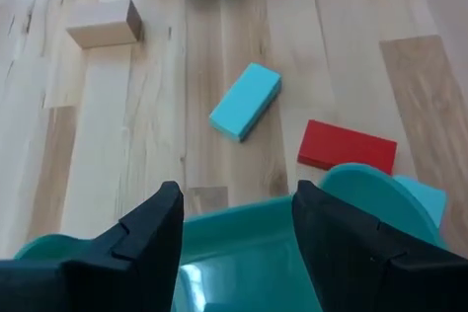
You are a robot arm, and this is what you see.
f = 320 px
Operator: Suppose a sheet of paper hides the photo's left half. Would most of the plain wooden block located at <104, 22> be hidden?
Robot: Yes.
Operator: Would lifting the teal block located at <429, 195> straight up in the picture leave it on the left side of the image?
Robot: No.
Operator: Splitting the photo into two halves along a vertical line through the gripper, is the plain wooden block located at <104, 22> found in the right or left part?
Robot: Left.
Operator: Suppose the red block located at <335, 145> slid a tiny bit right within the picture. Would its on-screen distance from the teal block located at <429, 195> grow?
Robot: No.
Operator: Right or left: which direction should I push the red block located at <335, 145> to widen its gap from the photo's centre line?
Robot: Right.
